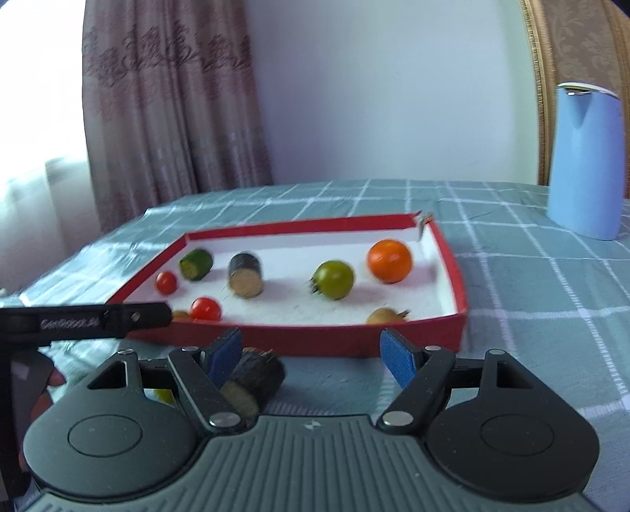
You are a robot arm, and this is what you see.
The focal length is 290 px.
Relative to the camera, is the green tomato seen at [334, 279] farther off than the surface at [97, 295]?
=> no
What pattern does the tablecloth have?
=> It has pale lines crossing each other in a checked pattern.
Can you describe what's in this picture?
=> A black gripper with blue pads is in front of a cloth-covered table holding a shallow tray of small vegetables, with a curtain and a pitcher in the background.
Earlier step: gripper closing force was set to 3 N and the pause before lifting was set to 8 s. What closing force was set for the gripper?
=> 3 N
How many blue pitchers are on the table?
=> There is one blue pitcher.
